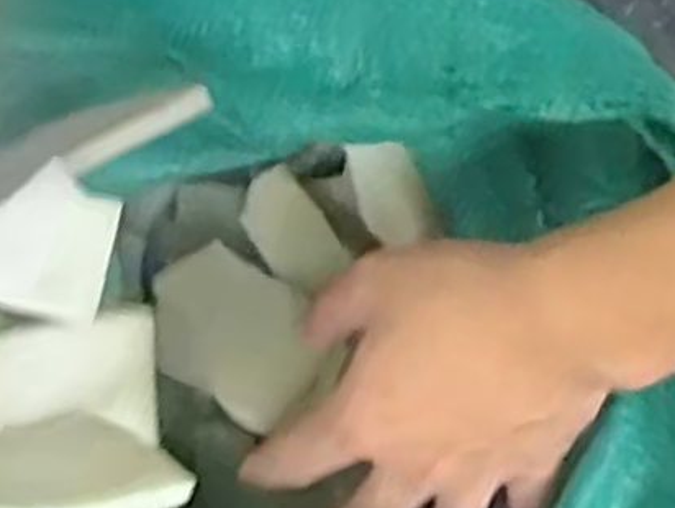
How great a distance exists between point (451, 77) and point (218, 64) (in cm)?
10.5

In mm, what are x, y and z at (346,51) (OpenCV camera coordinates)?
(4, -82, 465)

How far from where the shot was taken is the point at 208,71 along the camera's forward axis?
0.491 m

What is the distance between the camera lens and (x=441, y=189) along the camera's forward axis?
50.1 cm

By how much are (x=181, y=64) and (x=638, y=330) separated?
25.1 centimetres

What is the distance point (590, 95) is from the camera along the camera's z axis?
16.14 inches

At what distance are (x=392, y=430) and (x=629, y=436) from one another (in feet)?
0.299

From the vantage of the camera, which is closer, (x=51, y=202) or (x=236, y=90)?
(x=51, y=202)

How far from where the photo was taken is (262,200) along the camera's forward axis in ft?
1.755

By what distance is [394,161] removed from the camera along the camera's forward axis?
50.6 centimetres

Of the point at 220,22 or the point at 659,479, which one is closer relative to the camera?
the point at 659,479

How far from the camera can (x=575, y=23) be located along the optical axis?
41.5 centimetres

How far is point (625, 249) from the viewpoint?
0.337m

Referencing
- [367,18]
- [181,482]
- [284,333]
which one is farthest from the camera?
[284,333]

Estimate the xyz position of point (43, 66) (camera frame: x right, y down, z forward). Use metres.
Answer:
(-0.129, -0.083, 0.512)

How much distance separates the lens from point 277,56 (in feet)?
1.568

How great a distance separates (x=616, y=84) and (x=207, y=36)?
17.5 cm

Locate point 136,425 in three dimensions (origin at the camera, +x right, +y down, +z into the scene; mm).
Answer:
(-79, 67, 471)

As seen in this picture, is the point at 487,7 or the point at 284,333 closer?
the point at 487,7

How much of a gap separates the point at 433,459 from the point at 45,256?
154mm

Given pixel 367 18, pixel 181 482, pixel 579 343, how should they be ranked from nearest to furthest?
1. pixel 579 343
2. pixel 181 482
3. pixel 367 18

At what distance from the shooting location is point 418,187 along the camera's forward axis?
19.83 inches

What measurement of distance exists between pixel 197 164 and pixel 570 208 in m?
0.172
